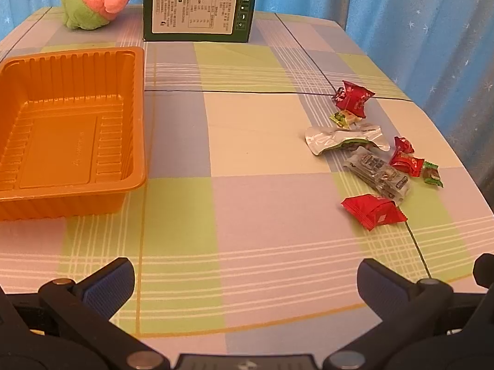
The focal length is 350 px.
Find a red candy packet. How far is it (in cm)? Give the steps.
Pixel: (372, 211)
Edge pixels: (369, 194), (377, 225)
Apparent size = sqrt((377 - 369)^2 + (225 - 194)^2) = 32 px
True size: about 3.4 cm
Depth = focal length * true size / apparent size = 350 * 3.4 / 32 = 37.2 cm
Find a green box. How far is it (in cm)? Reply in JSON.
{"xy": [208, 3], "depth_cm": 56.7}
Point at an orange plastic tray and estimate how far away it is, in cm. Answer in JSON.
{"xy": [51, 140], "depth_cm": 38.2}
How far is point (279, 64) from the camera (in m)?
0.595
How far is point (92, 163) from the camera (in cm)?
36.8
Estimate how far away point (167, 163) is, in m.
0.387
